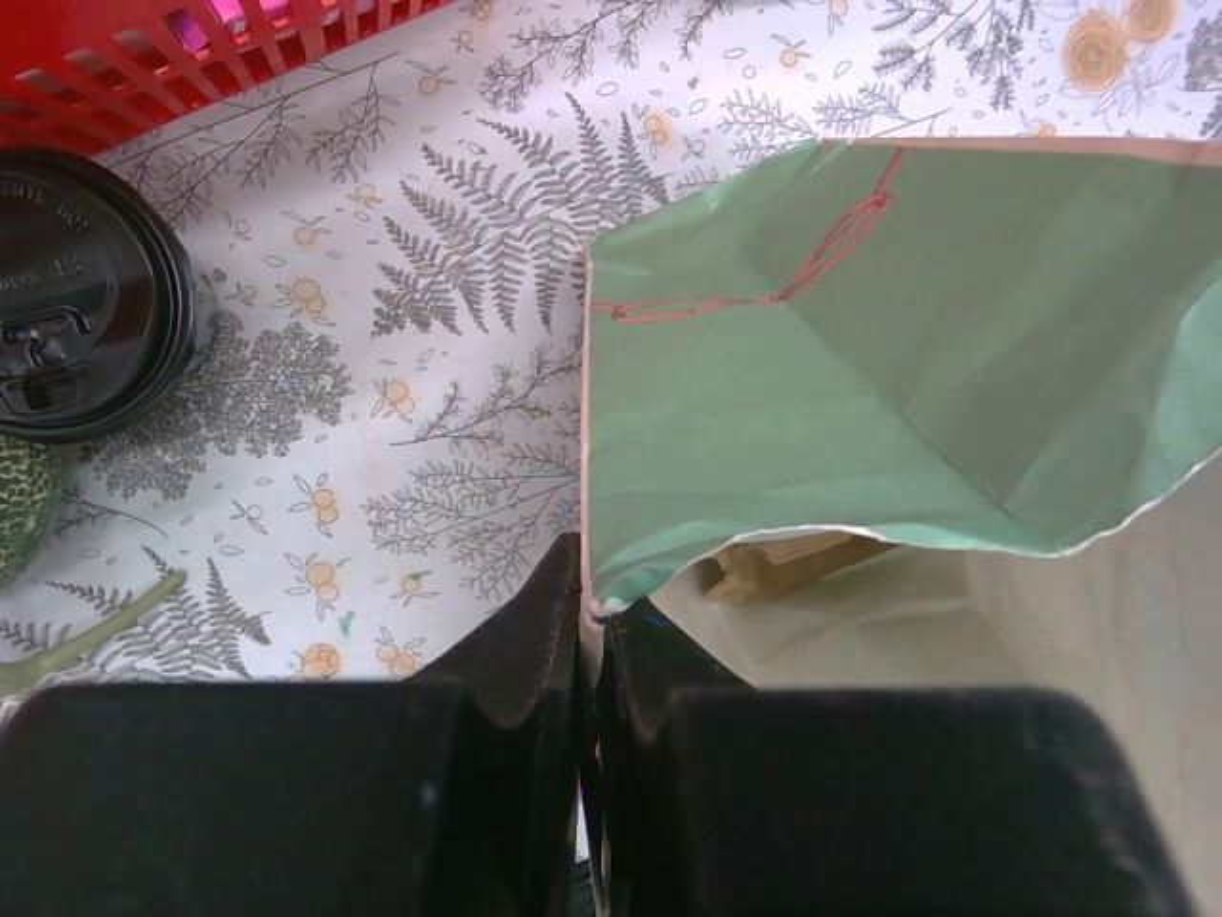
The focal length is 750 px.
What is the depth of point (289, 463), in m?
0.347
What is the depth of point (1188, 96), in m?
0.417
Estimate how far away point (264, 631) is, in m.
0.355
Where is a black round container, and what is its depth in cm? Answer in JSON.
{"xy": [104, 314], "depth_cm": 23.2}
